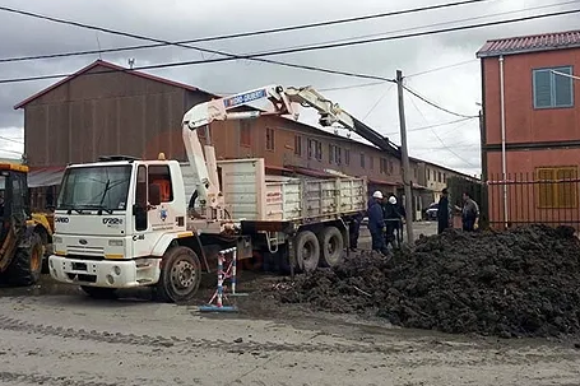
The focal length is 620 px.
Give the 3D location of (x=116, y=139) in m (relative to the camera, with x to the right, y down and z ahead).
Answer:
(-8.90, -2.75, 31.52)

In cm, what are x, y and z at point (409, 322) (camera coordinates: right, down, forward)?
(175, 190, 923)

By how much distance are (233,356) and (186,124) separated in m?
6.59

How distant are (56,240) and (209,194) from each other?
10.4 ft

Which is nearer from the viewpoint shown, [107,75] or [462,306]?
[462,306]

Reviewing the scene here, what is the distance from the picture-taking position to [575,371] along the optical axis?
22.5 ft

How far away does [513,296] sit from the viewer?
9.14 meters

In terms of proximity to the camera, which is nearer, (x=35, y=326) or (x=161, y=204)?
(x=35, y=326)

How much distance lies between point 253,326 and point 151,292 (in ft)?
11.5

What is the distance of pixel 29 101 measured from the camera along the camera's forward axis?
109 feet

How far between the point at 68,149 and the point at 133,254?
78.6 feet

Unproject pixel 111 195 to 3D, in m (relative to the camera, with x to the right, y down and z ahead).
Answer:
(-3.15, 0.05, 10.84)

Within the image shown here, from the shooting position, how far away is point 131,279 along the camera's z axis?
10470 millimetres

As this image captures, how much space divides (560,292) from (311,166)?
32.3 m

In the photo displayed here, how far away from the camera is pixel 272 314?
10157 mm

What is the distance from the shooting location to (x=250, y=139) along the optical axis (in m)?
33.2

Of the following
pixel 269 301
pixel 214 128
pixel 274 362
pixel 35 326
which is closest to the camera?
pixel 274 362

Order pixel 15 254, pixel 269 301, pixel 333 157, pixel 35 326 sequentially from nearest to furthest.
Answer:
pixel 35 326 → pixel 269 301 → pixel 15 254 → pixel 333 157

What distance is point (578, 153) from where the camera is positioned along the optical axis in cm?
2051

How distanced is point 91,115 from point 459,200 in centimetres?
1997

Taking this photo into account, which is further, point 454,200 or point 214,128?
point 214,128

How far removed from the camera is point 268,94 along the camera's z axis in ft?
47.5

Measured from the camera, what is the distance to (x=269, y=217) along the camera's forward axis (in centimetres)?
1393
